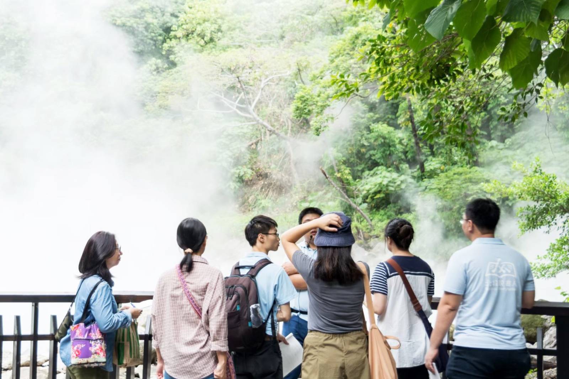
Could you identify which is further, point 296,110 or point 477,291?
point 296,110

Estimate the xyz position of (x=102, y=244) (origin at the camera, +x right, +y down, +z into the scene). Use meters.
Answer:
(-0.82, 0.25, 2.35)

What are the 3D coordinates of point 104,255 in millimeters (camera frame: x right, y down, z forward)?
(-810, 300, 2346)

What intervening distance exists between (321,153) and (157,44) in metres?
6.91

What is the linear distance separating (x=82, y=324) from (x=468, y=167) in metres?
12.6

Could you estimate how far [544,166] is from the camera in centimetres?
1302

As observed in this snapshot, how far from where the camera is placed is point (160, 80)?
56.2 ft

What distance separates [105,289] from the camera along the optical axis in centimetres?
230

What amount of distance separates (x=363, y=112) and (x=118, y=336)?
1347 centimetres

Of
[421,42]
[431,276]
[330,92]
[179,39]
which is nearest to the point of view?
[421,42]

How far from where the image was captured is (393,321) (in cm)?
229

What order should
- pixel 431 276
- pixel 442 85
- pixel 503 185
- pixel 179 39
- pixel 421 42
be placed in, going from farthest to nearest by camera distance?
pixel 179 39 → pixel 503 185 → pixel 442 85 → pixel 431 276 → pixel 421 42

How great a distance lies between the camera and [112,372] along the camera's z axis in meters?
2.66

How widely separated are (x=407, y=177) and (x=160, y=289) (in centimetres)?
1292

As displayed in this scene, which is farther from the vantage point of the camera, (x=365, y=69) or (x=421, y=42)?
(x=365, y=69)

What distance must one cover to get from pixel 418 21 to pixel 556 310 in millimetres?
1515

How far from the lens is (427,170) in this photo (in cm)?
1430

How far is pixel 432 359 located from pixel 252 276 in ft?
2.76

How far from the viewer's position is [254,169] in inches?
640

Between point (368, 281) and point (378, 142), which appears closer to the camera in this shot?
point (368, 281)

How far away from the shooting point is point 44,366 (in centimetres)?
652

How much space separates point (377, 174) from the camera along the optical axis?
1483cm

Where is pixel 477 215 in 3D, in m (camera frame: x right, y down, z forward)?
(0.80, 0.11, 2.16)
